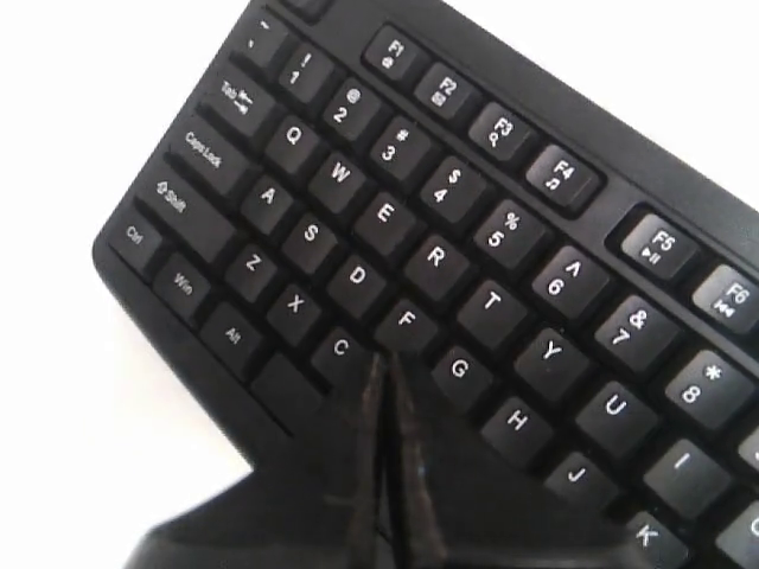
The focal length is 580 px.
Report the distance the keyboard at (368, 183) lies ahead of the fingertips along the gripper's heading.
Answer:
6.3 cm
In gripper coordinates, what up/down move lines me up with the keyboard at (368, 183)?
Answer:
3.6 cm up
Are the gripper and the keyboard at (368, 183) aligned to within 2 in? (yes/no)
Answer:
Yes
